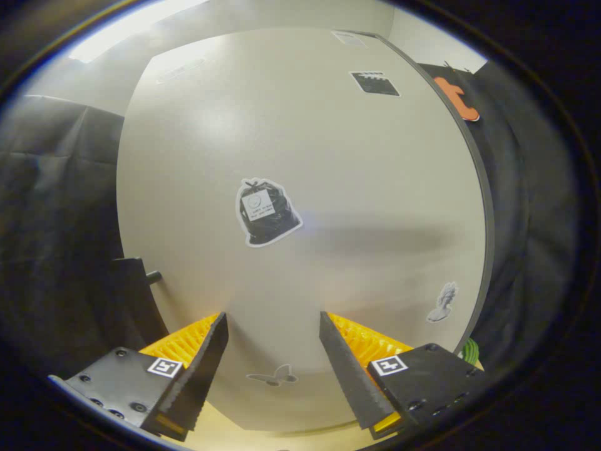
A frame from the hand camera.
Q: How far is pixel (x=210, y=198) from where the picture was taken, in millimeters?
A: The estimated depth of pixel (x=210, y=198) from the camera is 140 millimeters.
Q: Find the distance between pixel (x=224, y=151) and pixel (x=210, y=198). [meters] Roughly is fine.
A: The vector from pixel (x=224, y=151) to pixel (x=210, y=198) has a length of 0.04 meters.
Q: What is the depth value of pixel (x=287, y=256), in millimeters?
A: Pixel (x=287, y=256) has a depth from the camera of 139 millimeters.
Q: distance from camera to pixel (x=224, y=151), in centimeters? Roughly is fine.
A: Pixel (x=224, y=151) lies at roughly 14 centimeters from the camera.
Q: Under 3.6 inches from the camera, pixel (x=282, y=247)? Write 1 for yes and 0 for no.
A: 0
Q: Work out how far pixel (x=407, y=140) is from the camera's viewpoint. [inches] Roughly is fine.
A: The distance between the lens and pixel (x=407, y=140) is 5 inches.
